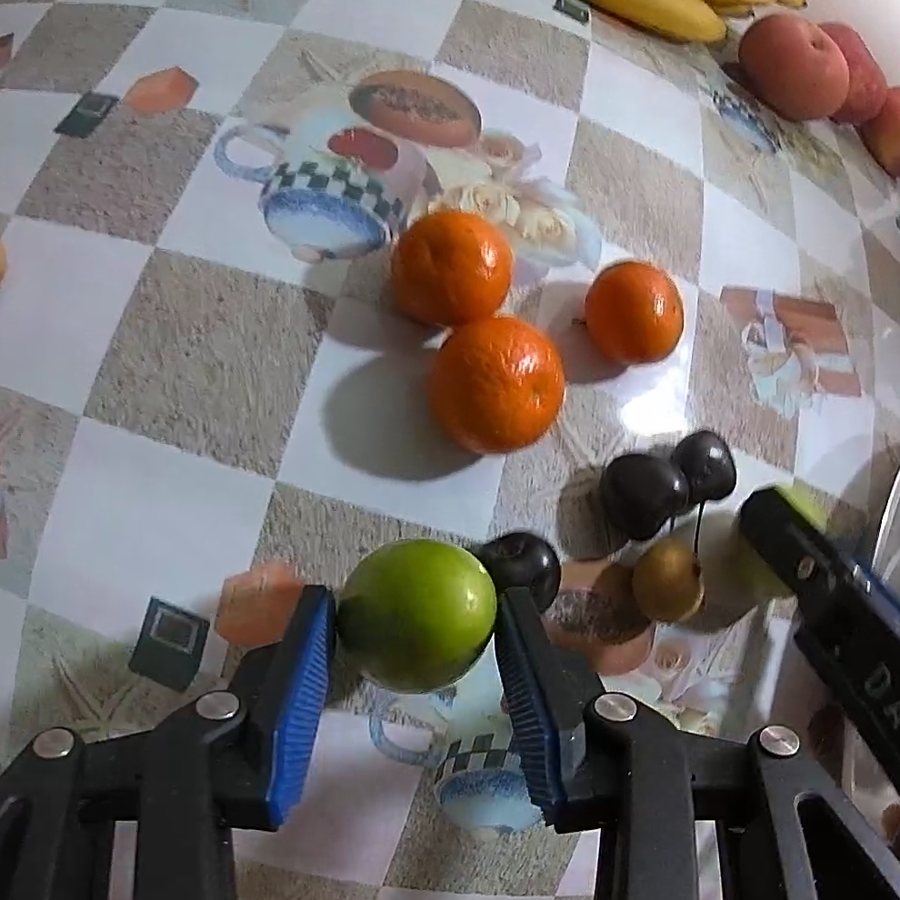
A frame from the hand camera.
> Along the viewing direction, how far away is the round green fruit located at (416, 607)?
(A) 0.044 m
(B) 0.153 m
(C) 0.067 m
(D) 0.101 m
D
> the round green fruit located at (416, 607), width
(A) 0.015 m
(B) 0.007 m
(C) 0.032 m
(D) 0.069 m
C
